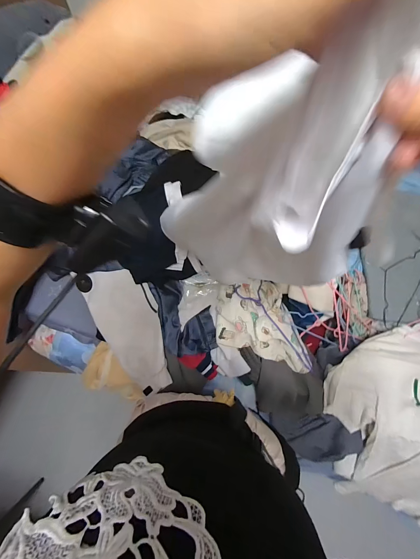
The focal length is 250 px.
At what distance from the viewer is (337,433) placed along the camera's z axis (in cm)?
71.3

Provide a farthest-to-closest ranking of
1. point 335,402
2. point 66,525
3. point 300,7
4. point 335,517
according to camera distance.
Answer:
1. point 335,517
2. point 335,402
3. point 66,525
4. point 300,7

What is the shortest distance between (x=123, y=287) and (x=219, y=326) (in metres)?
0.336

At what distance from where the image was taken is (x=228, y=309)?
2.306ft

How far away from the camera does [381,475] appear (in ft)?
2.274

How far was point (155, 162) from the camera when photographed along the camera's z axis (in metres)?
0.902

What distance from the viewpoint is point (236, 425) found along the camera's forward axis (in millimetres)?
415

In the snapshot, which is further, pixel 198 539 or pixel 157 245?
pixel 157 245

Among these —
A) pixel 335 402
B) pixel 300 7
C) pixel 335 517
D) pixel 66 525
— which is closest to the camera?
pixel 300 7

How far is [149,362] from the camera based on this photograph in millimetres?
777

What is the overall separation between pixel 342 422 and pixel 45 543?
2.518 feet

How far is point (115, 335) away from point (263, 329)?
18.52 inches

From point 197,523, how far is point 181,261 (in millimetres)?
632

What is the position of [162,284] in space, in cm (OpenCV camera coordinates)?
(-15.7, 1.6, 82.9)

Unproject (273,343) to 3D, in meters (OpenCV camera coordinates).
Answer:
(0.174, 0.175, 0.677)

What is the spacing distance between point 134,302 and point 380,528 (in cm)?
99.0

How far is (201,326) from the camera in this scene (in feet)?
2.472

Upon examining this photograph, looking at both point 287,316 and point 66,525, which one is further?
point 287,316

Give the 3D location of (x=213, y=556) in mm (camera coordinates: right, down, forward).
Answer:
(2, 186, 167)

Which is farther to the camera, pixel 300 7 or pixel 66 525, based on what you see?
pixel 66 525

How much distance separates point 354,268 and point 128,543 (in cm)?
96.6

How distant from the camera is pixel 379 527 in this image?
28.60 inches

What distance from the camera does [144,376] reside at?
785 mm
